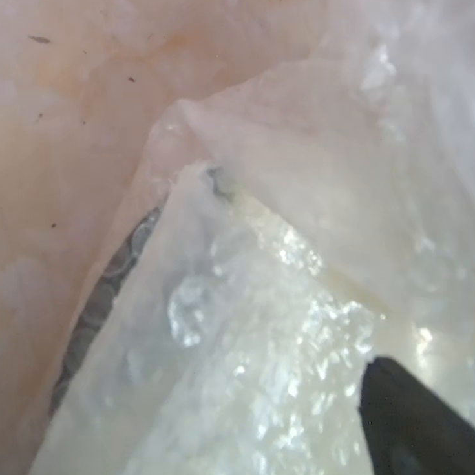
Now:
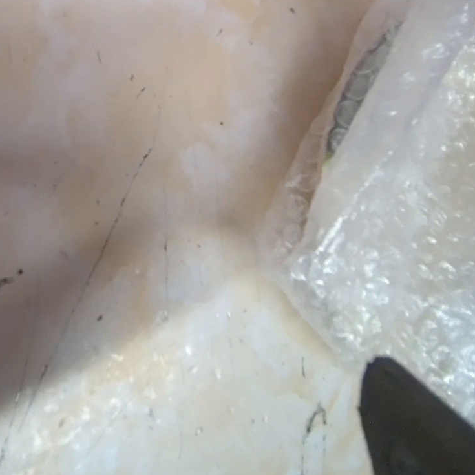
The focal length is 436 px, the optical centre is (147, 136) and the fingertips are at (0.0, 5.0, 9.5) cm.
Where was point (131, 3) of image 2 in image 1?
out of view
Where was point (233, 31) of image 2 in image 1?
[58, 113]
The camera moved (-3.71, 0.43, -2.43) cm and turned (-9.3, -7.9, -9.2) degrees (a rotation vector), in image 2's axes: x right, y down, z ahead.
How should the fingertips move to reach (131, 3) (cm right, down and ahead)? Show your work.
In image 1: out of view, so can't triangulate
Depth ≈ 13.8 cm
Right of the camera ≈ -0.5 cm
Down from the camera ≈ -4.0 cm
From the fingertips = (right, down, depth) − fingertips = (-0.5, -4.0, 13.8) − (0.0, 5.0, 9.5) = (-0.5, -9.0, 4.3) cm
Between the fingers? no
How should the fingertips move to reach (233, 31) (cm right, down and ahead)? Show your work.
In image 1: (58, 113)
Lens distortion: small
Without the rotation = (58, 113) rotated by (9.3, 7.9, 9.2) degrees = (128, 33)
Disparity in x = 128 − 233 = -105 px
Pixels from centre = 128 − 147 = -19 px
Depth = (focal length × move right − pixels from centre × move ahead) / disparity = (436 × (-3.71) − (-19) × (-2.43)) / (-105) = (-1617.56 − 46.17) / (-105) = -1663.73 / (-105) = 15.8 cm
Right of the camera ≈ 3.2 cm
Down from the camera ≈ -3.6 cm
From the fingertips = (right, down, depth) − fingertips = (3.2, -3.6, 15.8) − (0.0, 5.0, 9.5) = (3.2, -8.6, 6.3) cm
Between the fingers? no
